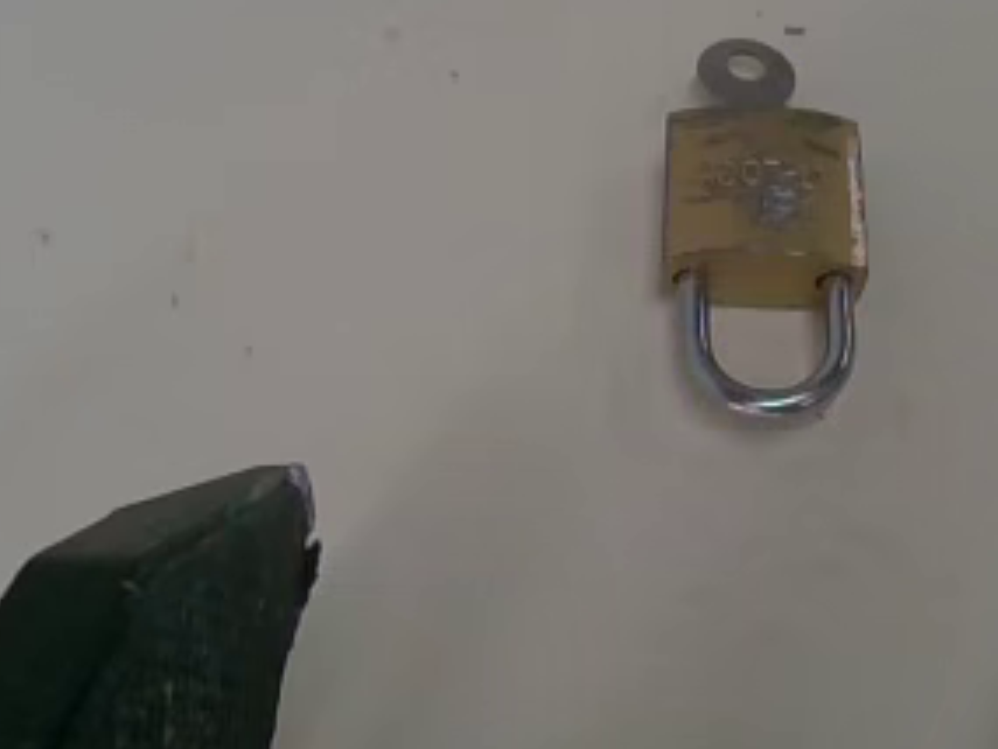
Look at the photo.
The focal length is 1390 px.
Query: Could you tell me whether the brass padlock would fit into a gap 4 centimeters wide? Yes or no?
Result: Yes.
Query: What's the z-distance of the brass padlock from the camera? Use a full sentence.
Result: Along the camera's viewing axis, the brass padlock is 16.2 centimeters out.
